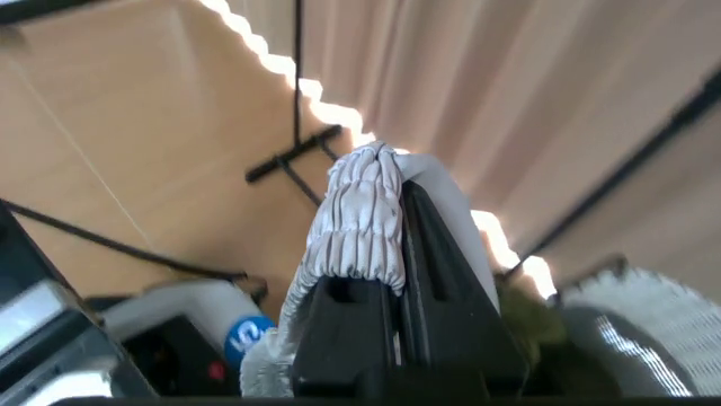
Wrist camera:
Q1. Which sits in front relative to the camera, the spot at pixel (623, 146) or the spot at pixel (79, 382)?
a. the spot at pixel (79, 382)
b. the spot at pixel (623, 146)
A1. a

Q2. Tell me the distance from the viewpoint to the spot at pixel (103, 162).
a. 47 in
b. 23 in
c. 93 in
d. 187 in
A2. a

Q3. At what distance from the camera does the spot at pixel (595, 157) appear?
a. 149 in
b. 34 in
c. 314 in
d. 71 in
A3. b

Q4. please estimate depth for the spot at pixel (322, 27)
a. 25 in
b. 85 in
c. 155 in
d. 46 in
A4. d

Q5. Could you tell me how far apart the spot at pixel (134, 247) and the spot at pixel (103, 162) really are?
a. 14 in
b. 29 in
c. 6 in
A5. a

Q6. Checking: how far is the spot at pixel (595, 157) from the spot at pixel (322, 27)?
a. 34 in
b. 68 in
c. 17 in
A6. a

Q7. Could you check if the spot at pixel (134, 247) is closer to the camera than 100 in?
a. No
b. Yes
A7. b

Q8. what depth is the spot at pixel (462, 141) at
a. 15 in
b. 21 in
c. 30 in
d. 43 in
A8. d

